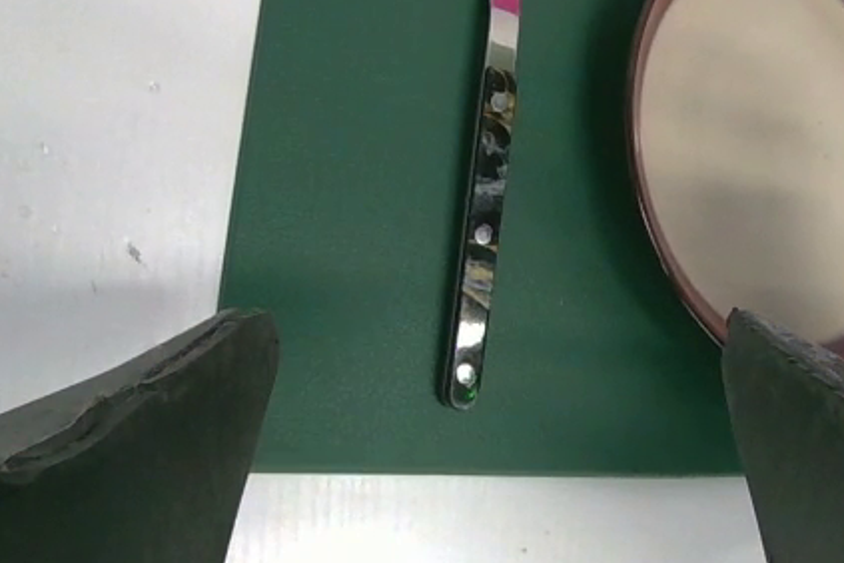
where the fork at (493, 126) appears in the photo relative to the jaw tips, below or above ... above
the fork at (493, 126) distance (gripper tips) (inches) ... 5.1
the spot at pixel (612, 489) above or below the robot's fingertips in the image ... below
